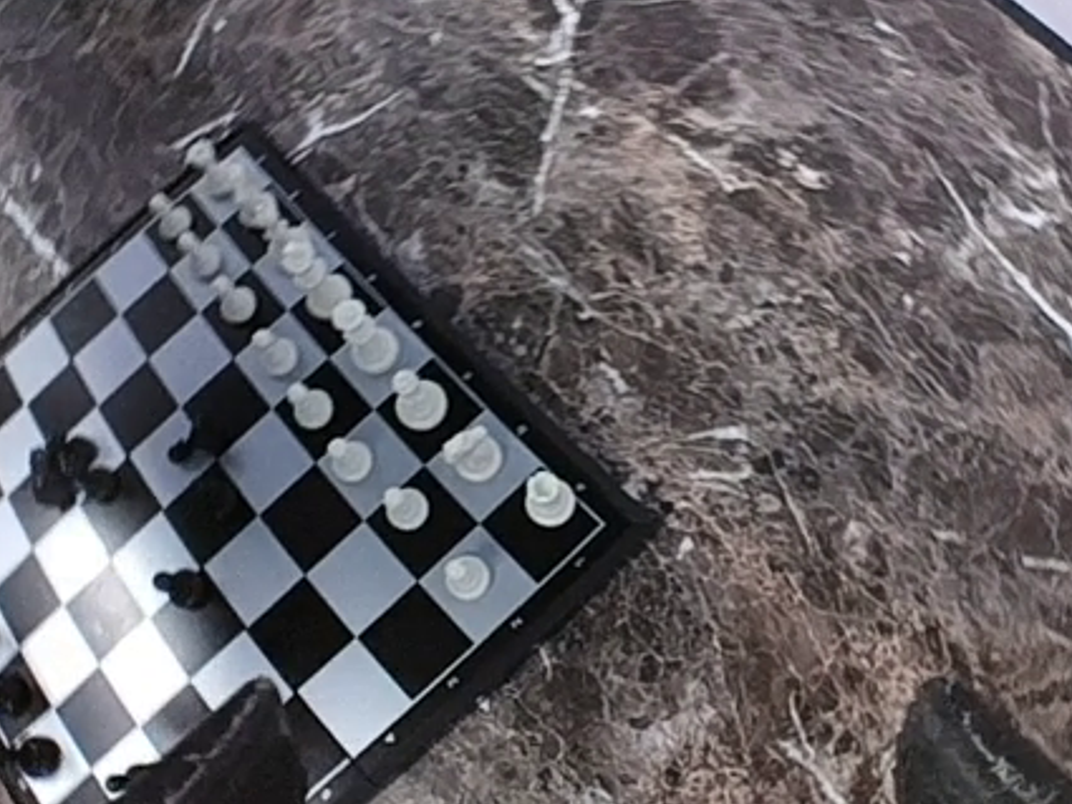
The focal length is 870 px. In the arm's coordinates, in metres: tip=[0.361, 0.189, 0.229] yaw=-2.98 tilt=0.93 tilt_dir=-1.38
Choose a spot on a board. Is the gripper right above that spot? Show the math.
Board: at (331, 603)
Going straight down, the gripper lands at: (628, 722)
Error right in the image ~ -0.109 m
Error up in the image ~ 0.041 m
Image right, in the arm's axes = (cos(yaw), sin(yaw)) = (cos(-2.98), sin(-2.98)) = (-0.987, -0.161)
Image up, in the arm's axes = (-sin(yaw), cos(yaw)) = (0.161, -0.987)
Move = error right * image right + error up * image up = -0.109 * (-0.987, -0.161) + 0.041 * (0.161, -0.987) = (0.114, -0.023) m
Target = tip + move = (0.361, 0.189) + (0.114, -0.023) = (0.475, 0.166) m
Length of the move = sqrt(0.114**2 + (-0.023)**2) = 0.116 m
Lined up (within 0.02 m)? 0.116 >= 0.02, so no
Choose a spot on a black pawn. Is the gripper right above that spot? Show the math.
Black pawn: at (185, 585)
Going straight down, the gripper lands at: (628, 722)
Error right in the image ~ -0.168 m
Error up in the image ~ 0.043 m
Image right, in the arm's axes = (cos(yaw), sin(yaw)) = (cos(-2.98), sin(-2.98)) = (-0.987, -0.161)
Image up, in the arm's axes = (-sin(yaw), cos(yaw)) = (0.161, -0.987)
Move = error right * image right + error up * image up = -0.168 * (-0.987, -0.161) + 0.043 * (0.161, -0.987) = (0.173, -0.015) m
Target = tip + move = (0.361, 0.189) + (0.173, -0.015) = (0.534, 0.174) m
Length of the move = sqrt(0.173**2 + (-0.015)**2) = 0.174 m
Lined up (within 0.02 m)? 0.174 >= 0.02, so no
